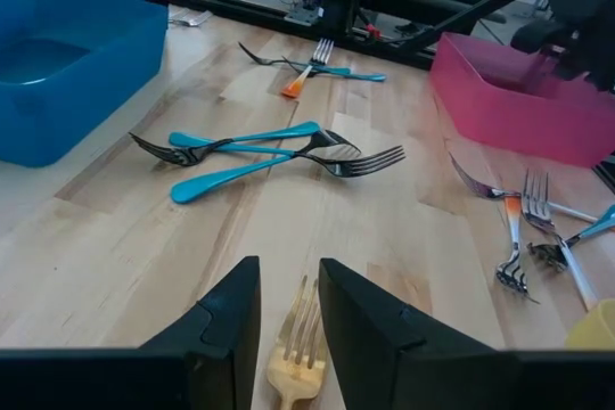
How far is the fingertip position from the gold fork at (296,341)? Write numbers in words.
=> One hundred six millimetres.
